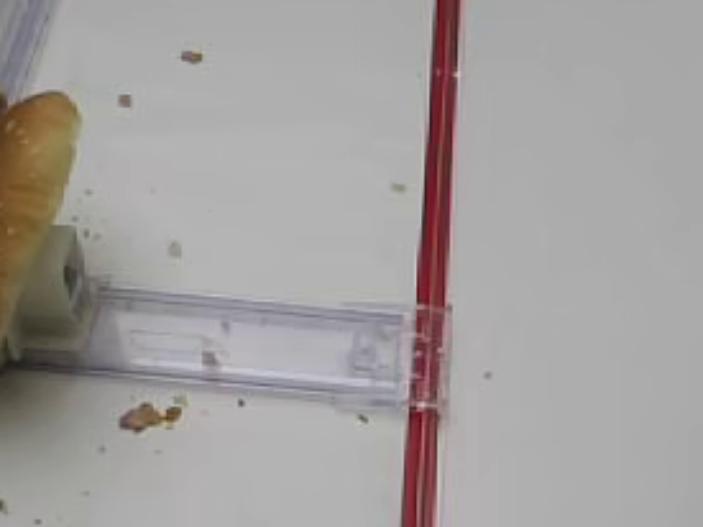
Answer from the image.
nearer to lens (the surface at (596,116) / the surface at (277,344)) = surface at (277,344)
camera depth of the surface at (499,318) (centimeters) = 42
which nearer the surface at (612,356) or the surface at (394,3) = surface at (612,356)
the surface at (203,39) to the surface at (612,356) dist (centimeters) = 21
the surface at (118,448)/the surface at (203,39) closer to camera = surface at (118,448)
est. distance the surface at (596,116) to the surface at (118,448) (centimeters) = 22
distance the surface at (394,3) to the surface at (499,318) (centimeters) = 16
